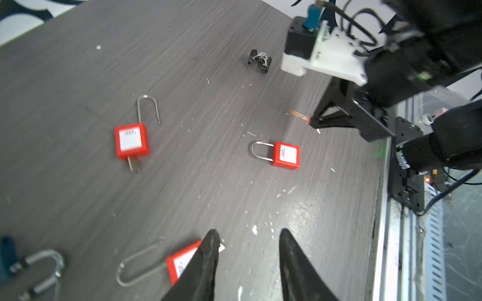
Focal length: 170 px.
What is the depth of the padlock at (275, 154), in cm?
28.6
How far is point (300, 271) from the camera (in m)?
0.064
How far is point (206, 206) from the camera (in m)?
0.258
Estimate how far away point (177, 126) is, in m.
0.296
